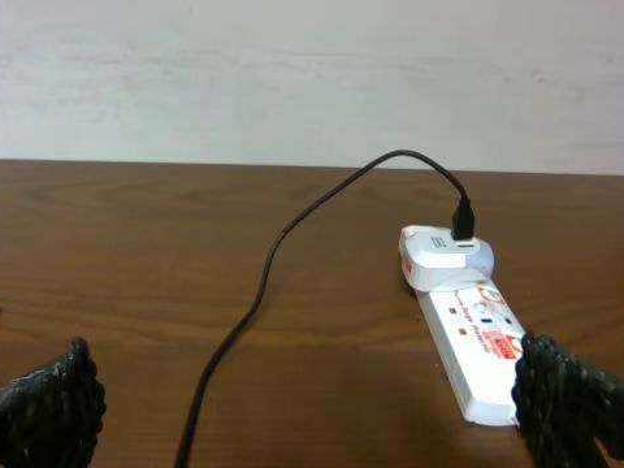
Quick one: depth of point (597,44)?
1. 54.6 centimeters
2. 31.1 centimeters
1
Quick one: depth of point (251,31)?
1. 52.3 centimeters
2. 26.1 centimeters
1
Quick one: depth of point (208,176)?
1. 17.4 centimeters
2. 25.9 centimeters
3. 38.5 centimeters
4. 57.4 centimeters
4
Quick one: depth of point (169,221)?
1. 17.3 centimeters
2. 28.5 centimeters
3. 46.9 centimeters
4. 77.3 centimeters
3
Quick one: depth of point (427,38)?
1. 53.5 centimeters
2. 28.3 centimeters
1
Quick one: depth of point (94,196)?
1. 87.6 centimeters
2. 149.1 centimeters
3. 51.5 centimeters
3
